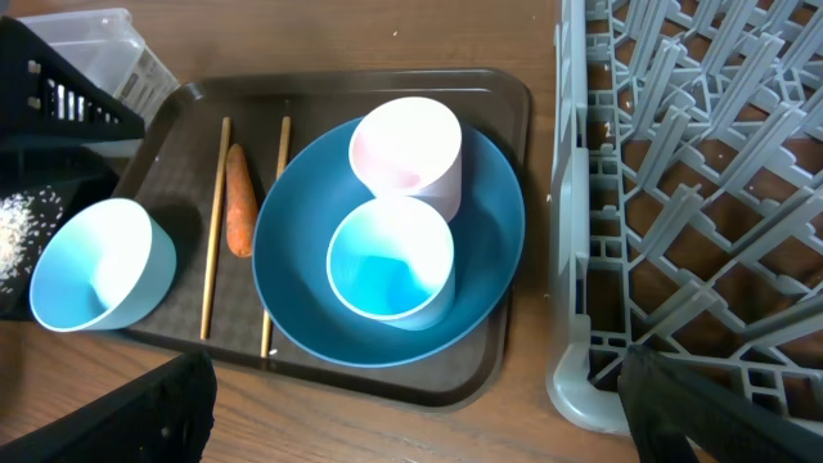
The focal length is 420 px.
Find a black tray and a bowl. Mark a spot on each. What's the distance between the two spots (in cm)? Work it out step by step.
Black tray: pixel (167, 180), depth ≈ 43.6 cm
Bowl: pixel (104, 270), depth ≈ 39.7 cm
Offset across the image ≈ 9.9 cm
Depth offset = 43.6 − 39.7 = 3.9 cm
Straight-line distance = √(offset across the image² + depth offset²) = √(9.9² + 3.9²) = 10.6 cm
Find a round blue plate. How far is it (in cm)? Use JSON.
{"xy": [318, 192], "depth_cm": 35.2}
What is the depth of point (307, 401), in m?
0.305
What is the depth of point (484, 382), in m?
0.277
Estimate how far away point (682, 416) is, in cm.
7.5
